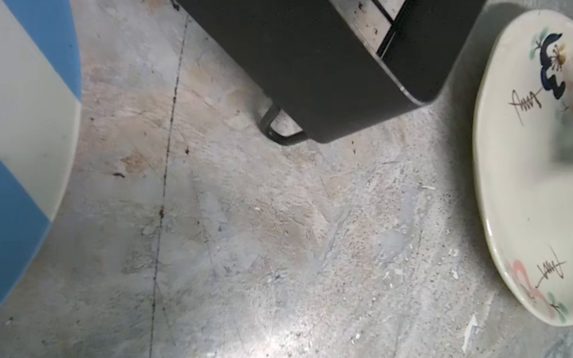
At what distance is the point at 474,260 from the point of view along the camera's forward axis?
0.239 metres

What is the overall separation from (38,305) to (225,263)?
6.5 cm

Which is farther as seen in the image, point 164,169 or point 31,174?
point 164,169

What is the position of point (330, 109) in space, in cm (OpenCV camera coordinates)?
(1.4, -2.1, 13.0)

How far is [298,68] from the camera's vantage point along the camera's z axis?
4.84 inches

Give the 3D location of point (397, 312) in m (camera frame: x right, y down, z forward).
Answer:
(0.059, 0.067, 0.201)

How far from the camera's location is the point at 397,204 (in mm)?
209

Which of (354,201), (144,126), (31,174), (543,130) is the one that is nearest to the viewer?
(31,174)

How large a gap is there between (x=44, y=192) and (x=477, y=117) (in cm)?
21.2

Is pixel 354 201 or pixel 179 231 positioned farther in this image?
pixel 354 201

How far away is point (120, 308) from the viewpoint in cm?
13.5

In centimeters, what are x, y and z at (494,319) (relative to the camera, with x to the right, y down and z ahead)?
(13.5, 8.6, 24.4)

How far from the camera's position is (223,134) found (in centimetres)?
16.2

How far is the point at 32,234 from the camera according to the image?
116 millimetres

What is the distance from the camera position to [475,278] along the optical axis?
9.35 inches

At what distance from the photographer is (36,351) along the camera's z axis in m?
0.121

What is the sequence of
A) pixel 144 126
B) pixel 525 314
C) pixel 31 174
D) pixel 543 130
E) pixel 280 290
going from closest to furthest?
pixel 31 174 < pixel 144 126 < pixel 280 290 < pixel 525 314 < pixel 543 130

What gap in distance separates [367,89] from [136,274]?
9.9cm

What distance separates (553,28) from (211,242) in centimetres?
27.6

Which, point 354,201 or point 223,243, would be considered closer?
point 223,243

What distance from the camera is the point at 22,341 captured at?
0.391 feet

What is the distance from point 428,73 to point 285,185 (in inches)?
2.90
